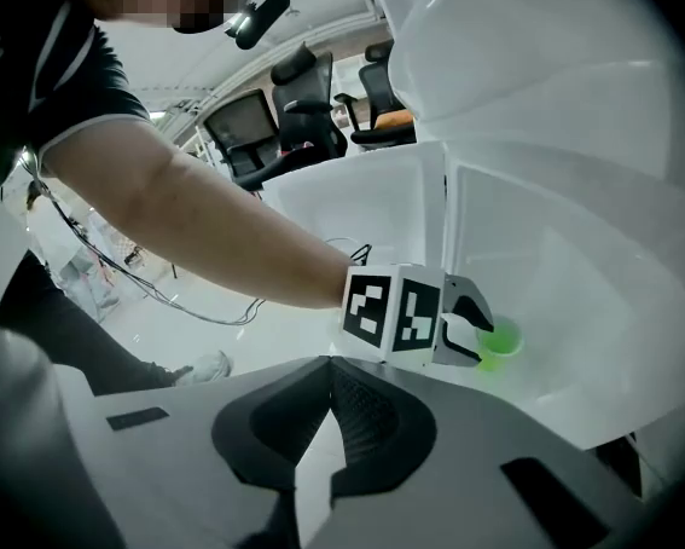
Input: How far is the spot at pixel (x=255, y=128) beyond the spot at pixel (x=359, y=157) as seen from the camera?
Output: 27 in
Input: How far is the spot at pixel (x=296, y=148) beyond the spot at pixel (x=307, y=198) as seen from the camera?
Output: 27 in
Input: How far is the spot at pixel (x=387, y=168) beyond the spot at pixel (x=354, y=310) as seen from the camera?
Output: 3 in
